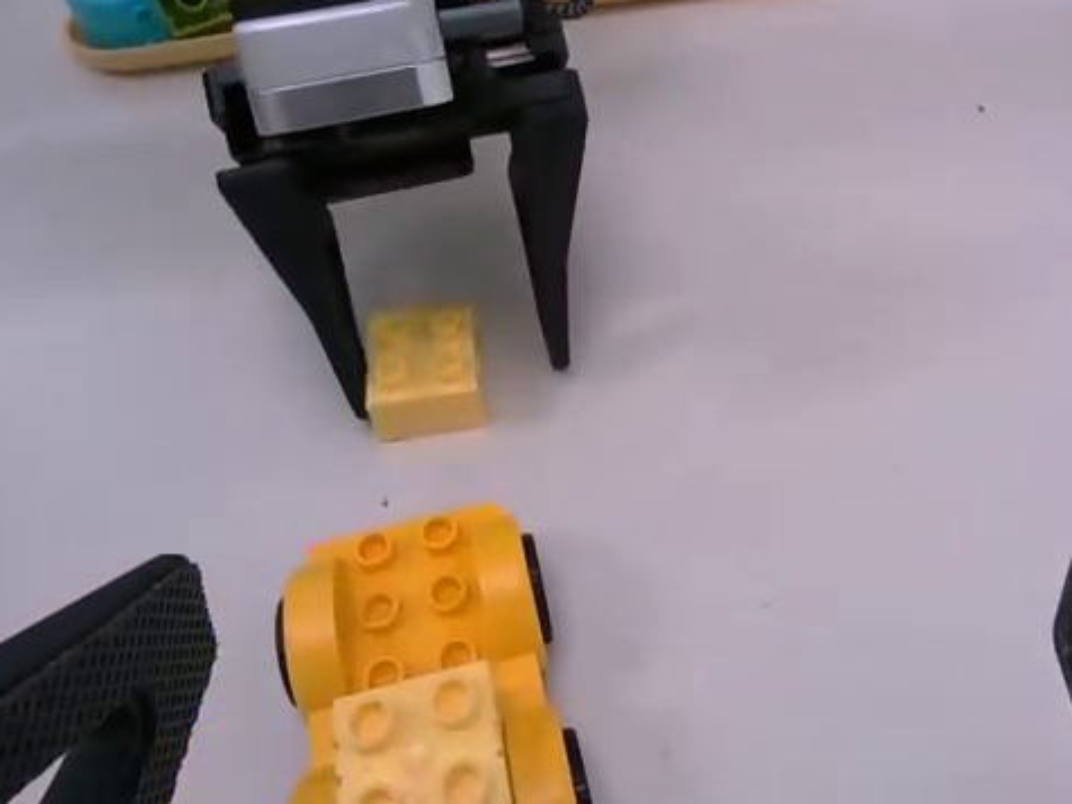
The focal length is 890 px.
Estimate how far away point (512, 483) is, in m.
0.25
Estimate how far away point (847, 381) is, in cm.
27.7
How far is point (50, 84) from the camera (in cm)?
40.4
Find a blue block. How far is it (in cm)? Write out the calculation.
Pixel: (113, 7)
Endpoints: (79, 27), (155, 0)
Size in the image = sqrt((155 - 79)**2 + (27 - 0)**2) = 81 px
Real size ~ 3.6 cm
Distance from the camera = focal length * real size / size in the image = 890 * 3.6 / 81 = 39.6 cm
